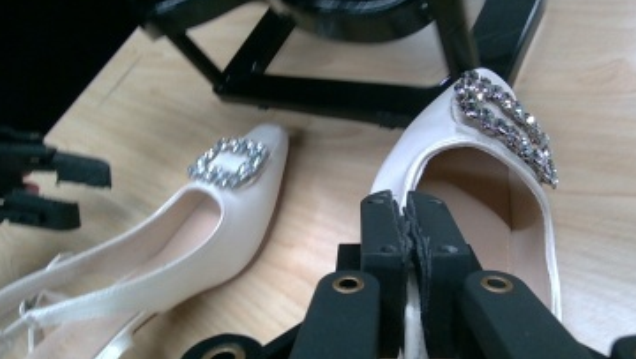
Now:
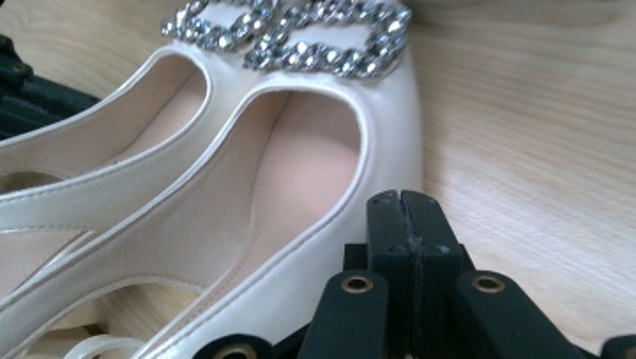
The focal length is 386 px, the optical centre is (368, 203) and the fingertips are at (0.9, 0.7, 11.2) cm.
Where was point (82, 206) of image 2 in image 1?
[144, 294]
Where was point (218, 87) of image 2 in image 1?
[229, 212]
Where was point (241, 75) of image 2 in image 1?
[244, 203]
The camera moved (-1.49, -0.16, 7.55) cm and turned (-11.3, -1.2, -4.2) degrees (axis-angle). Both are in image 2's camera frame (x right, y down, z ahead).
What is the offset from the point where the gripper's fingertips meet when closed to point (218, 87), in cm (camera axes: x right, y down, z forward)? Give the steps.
Same point in image 1: (229, 212)
Lens distortion: small
With the camera's turn undone = (229, 212) rotated by (11.3, 1.2, 4.2) degrees = (238, 125)
Shift in y = 125 − 87 = 38 px
Pixels from centre = 125 − 203 = -78 px
Depth = (focal length × move down − pixels from centre × move ahead) ÷ shift = (386 × (-0.16) − (-78) × 7.55) ÷ 38 = (-61.76 − (-588.9)) ÷ 38 = 527.14 ÷ 38 = 13.9 cm
Right of the camera = (x − centre x) × depth ÷ focal length = (218 − 368) × 13.9 ÷ 386 = -5.4 cm
Down from the camera = (y − centre y) × depth ÷ focal length = (87 − 203) × 13.9 ÷ 386 = -4.2 cm
Offset = (right, down, depth) − fingertips = (-5.4, -4.2, 13.9) − (0.9, 0.7, 11.2) = (-6.3, -4.9, 2.7) cm
If I closed now, would that point be between the fingertips? no
